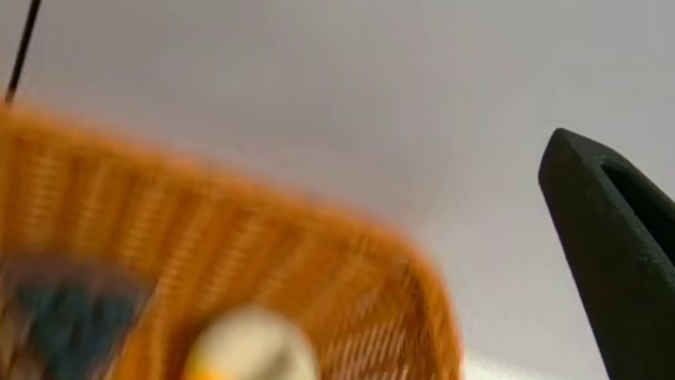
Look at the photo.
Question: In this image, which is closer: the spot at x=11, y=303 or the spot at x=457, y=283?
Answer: The spot at x=11, y=303.

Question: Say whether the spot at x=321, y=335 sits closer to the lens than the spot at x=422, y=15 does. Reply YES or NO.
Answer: NO.

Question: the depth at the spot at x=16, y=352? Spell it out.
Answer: Twelve inches.

